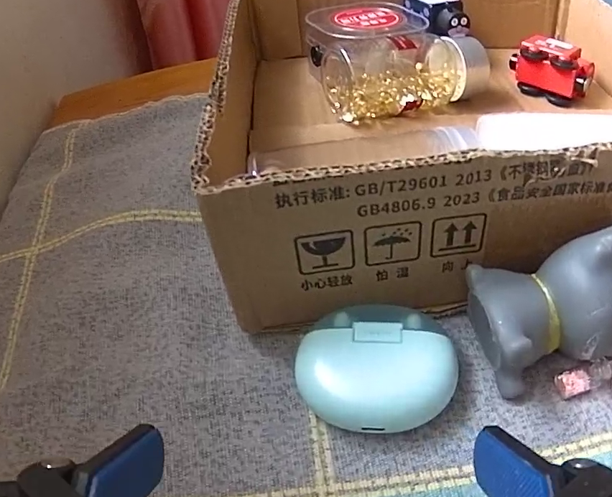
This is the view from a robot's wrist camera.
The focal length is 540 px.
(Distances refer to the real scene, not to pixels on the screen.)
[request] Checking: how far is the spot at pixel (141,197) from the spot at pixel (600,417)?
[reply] Roughly 25.1 centimetres.
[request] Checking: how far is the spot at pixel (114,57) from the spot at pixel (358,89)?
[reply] Roughly 44.3 centimetres.
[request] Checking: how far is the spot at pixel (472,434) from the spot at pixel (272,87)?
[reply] Roughly 25.5 centimetres.
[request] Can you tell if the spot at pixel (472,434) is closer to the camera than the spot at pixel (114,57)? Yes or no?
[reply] Yes.
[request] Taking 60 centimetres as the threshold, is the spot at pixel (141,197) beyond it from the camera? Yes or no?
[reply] No.
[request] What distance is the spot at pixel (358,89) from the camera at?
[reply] Roughly 27.9 centimetres.
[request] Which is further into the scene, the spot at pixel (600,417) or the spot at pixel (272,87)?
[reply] The spot at pixel (272,87).
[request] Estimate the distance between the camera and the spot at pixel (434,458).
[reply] Roughly 17.4 centimetres.
